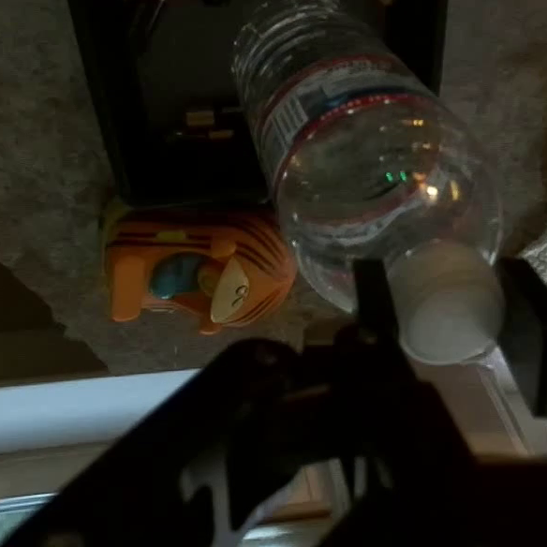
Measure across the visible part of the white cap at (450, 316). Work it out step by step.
Actual size: about 3.0 cm
Edge pixels: (438, 242), (458, 364)
Apparent size = sqrt((458 - 438)^2 + (364 - 242)^2) = 124 px
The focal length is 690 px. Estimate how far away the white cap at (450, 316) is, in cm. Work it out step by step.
Distance from the camera = focal length * actual size / apparent size = 690 * 3.0 / 124 = 16.7 cm
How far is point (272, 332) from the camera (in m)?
0.510
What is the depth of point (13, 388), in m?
0.549
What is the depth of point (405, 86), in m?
0.210
